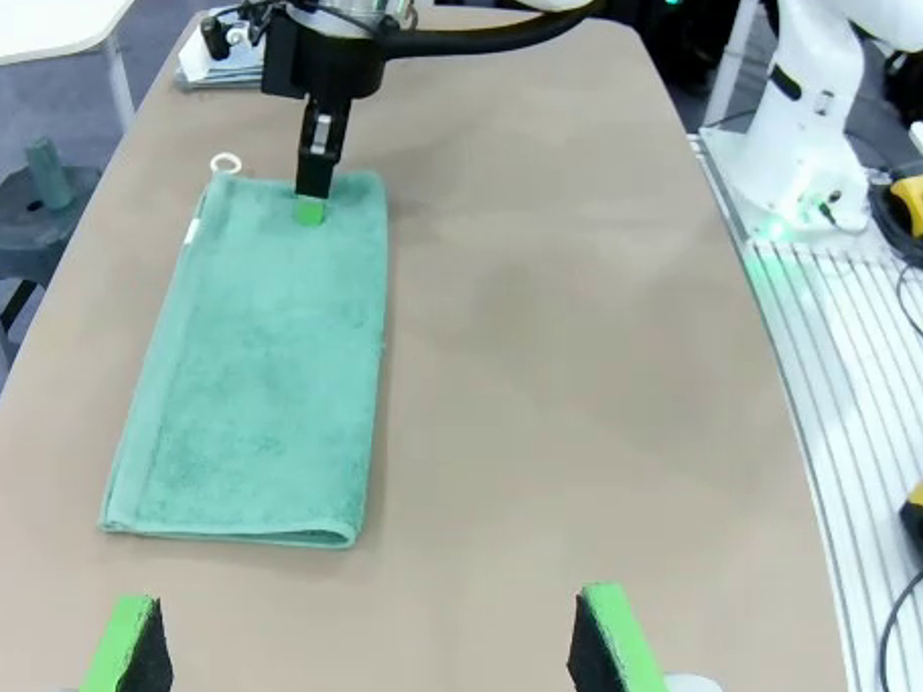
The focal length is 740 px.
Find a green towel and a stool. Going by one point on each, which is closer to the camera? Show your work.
Green towel: at (252, 414), depth ~ 50.0 cm
Stool: at (17, 236), depth ~ 132.2 cm
Compare the depths: 50.0 < 132.2
Closer to the camera: green towel
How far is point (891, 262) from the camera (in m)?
0.805
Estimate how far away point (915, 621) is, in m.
0.526
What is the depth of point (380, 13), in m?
0.449
